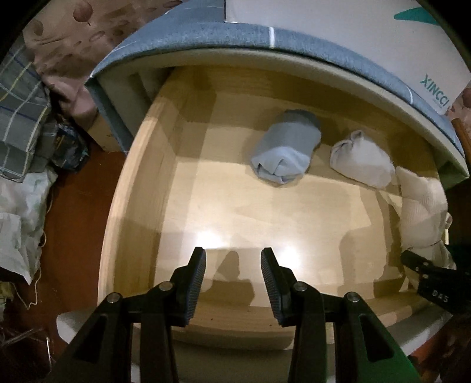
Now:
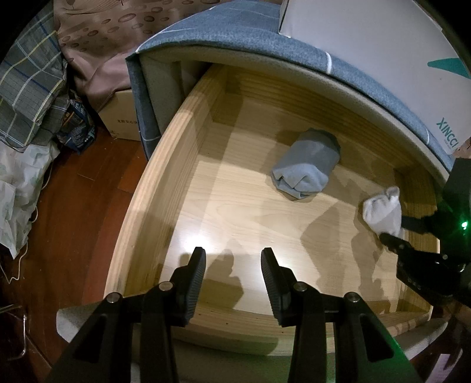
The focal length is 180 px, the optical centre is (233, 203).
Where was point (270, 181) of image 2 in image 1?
[251, 170]
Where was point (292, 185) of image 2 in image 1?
[271, 171]
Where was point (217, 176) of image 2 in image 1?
[196, 175]
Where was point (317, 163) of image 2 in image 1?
[294, 144]
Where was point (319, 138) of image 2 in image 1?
[294, 118]
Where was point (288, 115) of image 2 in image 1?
[264, 101]
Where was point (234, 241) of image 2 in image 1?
[220, 236]
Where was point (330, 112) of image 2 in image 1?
[305, 90]
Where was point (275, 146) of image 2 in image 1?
[251, 134]
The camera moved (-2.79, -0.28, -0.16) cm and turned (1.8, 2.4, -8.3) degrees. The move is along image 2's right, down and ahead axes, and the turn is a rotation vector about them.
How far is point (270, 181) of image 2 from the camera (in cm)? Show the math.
Same point in image 1: (251, 170)
Lens distortion: small
Without the rotation = (251, 170) rotated by (-1.8, -2.4, 8.3) degrees = (247, 178)
Shift in x = 247 − 270 = -23 px
Pixels from centre = 247 − 233 = 14 px
Depth = (focal length × move right − pixels from centre × move ahead) / shift = (180 × (-2.79) − 14 × (-0.16)) / (-23) = (-502.2 − (-2.24)) / (-23) = -499.96 / (-23) = 21.7 cm
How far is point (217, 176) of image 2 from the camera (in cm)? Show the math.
Same point in image 1: (196, 175)
Lens distortion: small
Without the rotation = (196, 175) rotated by (-1.8, -2.4, 8.3) degrees = (192, 175)
Shift in x = 192 − 217 = -25 px
Pixels from centre = 192 − 233 = -41 px
Depth = (focal length × move right − pixels from centre × move ahead) / shift = (180 × (-2.79) − (-41) × (-0.16)) / (-25) = (-502.2 − 6.56) / (-25) = -508.76 / (-25) = 20.4 cm
